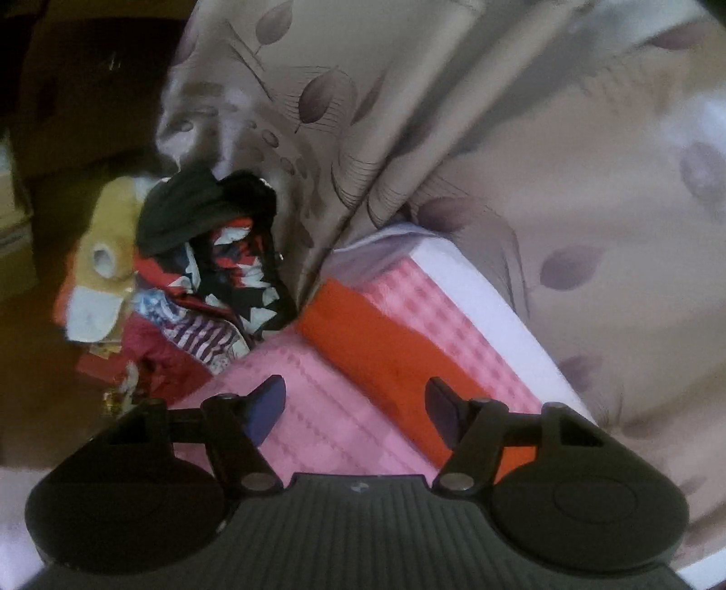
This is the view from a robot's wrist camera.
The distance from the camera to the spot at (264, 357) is 18.1 cm.
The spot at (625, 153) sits 27.5 cm from the camera.
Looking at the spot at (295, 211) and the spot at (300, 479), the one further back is the spot at (295, 211).
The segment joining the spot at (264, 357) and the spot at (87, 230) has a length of 44.5 cm.
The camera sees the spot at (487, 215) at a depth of 39.9 cm.
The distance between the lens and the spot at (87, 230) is 39.2 cm.
